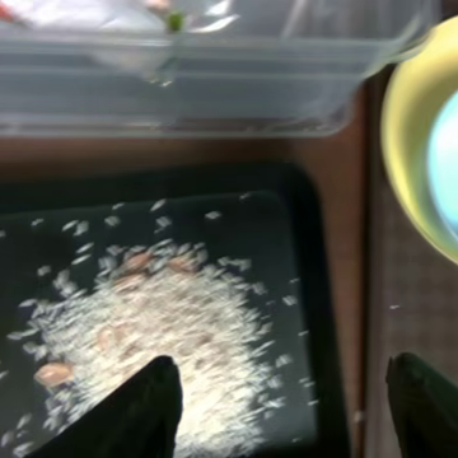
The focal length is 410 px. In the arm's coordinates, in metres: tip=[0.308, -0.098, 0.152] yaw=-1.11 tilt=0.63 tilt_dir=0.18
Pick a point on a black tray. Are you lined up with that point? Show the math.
Black tray: at (267, 230)
Going straight down, the gripper lands at: (227, 322)
Error right in the picture: about 0.023 m
Error up in the picture: about 0.056 m
Picture right, in the arm's axes = (cos(yaw), sin(yaw)) = (cos(-1.11), sin(-1.11)) = (0.445, -0.896)
Picture up, in the arm's axes = (-sin(yaw), cos(yaw)) = (0.896, 0.445)
Move = error right * picture right + error up * picture up = 0.023 * (0.445, -0.896) + 0.056 * (0.896, 0.445) = (0.060, 0.004) m
Target = tip + move = (0.308, -0.098) + (0.060, 0.004) = (0.368, -0.094) m
Length of the move = sqrt(0.060^2 + 0.004^2) = 0.060 m
Lined up (within 0.02 m)? 0.060 >= 0.02, so no
